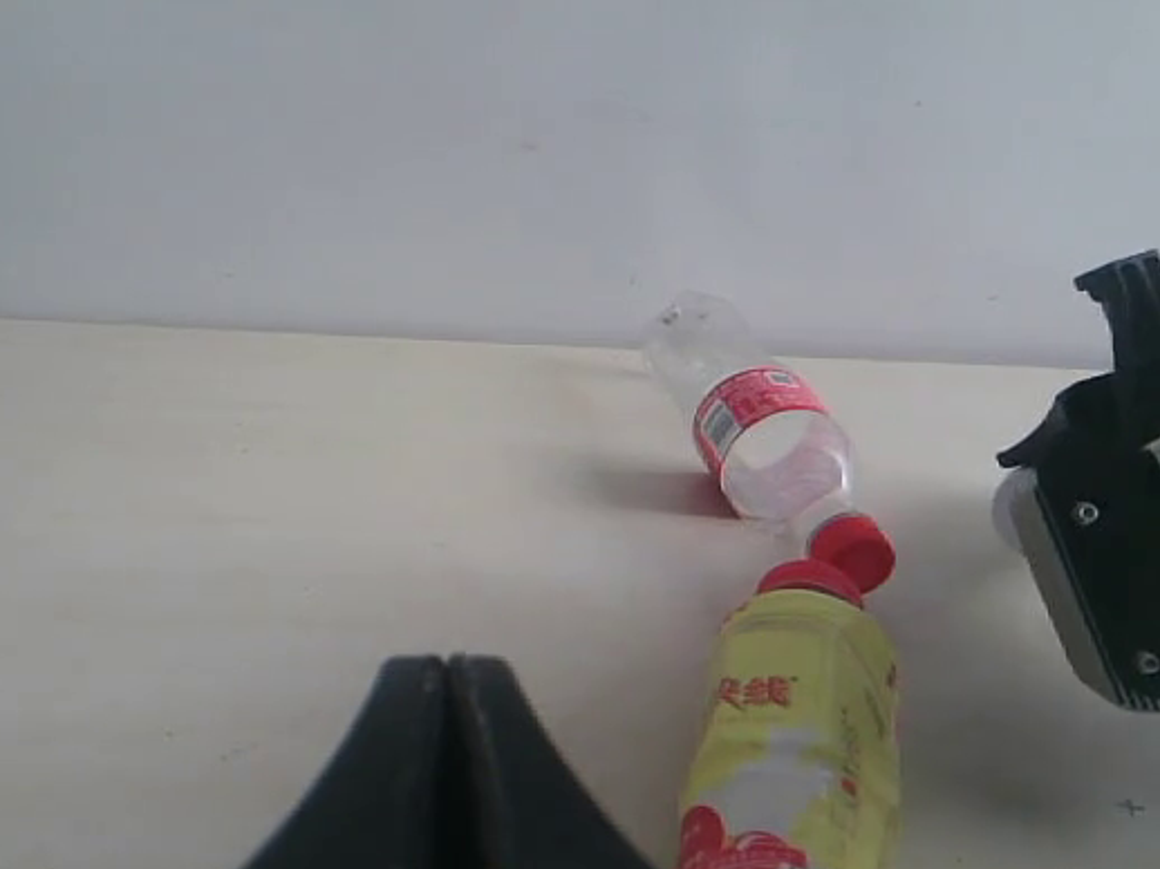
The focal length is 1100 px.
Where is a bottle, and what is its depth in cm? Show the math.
Location: (793, 780)
Edge pixels: (683, 797), (898, 795)
Span in pixels = √((898 − 683)² + (797 − 795)²) = 215 px
Actual span ≈ 6.2 cm
Depth = focal length × actual span ÷ span in pixels = 1100 × 6.2 ÷ 215 = 31.7 cm
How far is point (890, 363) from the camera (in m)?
0.734
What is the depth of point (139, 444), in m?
0.550
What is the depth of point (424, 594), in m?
0.466
